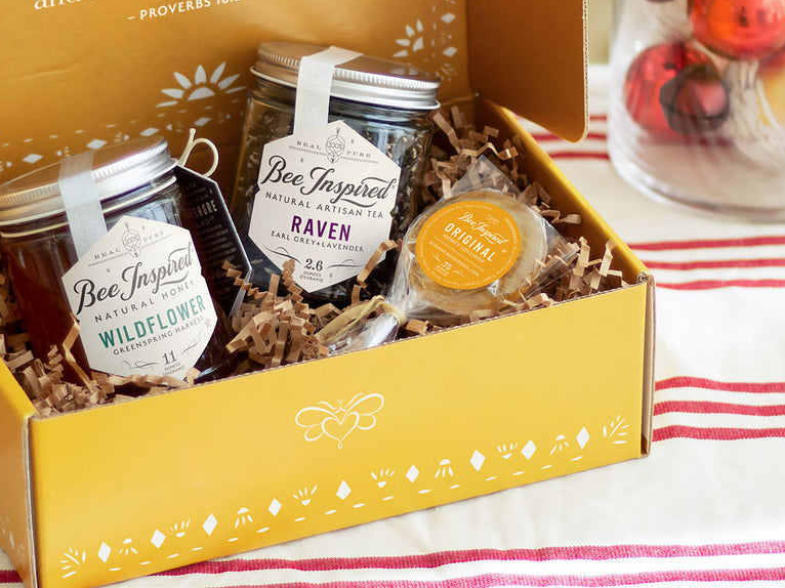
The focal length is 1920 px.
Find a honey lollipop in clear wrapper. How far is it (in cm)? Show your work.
Location: (465, 261)
Edge pixels: (330, 349), (538, 212)
Size in pixels = √((538 − 330)² + (349 − 212)²) = 249 px
Actual size ≈ 9.1 cm
Depth = focal length × actual size ÷ size in pixels = 1920 × 9.1 ÷ 249 = 70.2 cm
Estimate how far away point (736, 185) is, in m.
0.82
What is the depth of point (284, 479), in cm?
66.1
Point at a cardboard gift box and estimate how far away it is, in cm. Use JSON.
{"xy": [168, 34], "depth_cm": 77.0}
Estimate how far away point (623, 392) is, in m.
0.69
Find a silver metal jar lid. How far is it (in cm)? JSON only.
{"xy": [107, 176], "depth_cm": 68.2}
